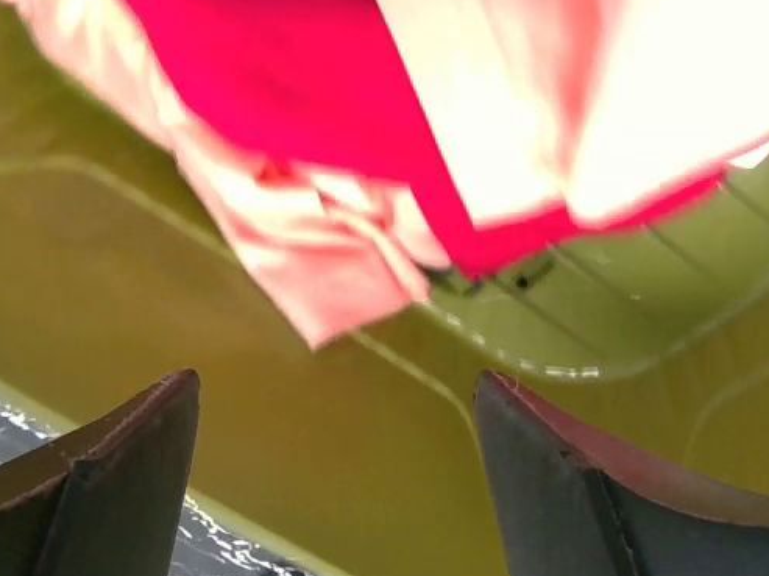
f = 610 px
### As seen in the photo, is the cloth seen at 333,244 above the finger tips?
yes

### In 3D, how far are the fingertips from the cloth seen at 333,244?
125 millimetres

